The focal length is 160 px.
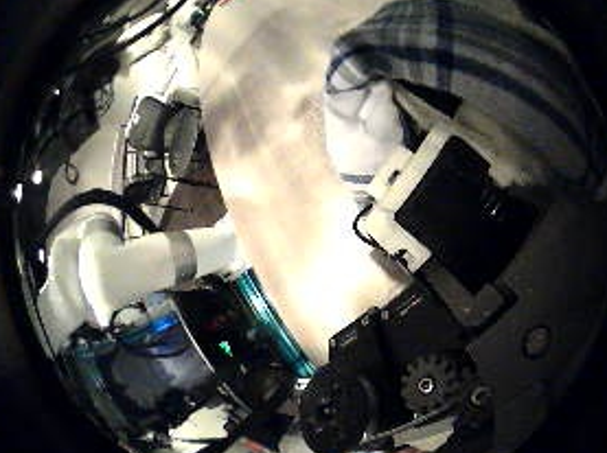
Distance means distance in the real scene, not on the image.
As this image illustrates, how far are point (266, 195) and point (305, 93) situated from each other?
0.469ft

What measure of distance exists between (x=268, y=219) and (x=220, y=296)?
43.6cm

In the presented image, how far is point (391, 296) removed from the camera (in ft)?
0.505

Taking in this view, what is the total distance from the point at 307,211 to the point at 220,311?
18.72 inches

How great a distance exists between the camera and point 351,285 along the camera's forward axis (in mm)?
173

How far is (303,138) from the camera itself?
7.04 inches

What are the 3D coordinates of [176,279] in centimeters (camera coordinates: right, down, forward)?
(-21.6, 9.1, 23.6)

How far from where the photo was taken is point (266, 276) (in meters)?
0.232

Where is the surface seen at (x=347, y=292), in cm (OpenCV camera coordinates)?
(4.8, 7.5, 17.7)

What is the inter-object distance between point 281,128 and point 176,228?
2557 millimetres

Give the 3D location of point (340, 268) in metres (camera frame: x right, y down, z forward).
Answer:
(0.040, 0.046, 0.177)

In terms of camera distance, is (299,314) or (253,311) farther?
(253,311)

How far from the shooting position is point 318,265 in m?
0.190

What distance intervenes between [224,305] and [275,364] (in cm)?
23.7

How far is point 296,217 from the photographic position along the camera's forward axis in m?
0.196

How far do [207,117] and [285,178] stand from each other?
258mm

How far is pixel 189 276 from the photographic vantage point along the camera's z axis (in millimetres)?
261

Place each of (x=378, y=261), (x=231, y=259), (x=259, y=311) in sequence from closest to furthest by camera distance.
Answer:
(x=378, y=261) < (x=231, y=259) < (x=259, y=311)

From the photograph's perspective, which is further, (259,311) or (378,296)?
(259,311)

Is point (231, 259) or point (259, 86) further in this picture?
point (231, 259)

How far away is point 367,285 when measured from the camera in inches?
6.50

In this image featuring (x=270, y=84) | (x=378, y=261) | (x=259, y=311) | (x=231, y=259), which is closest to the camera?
(x=378, y=261)

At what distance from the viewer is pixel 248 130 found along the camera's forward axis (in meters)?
0.219
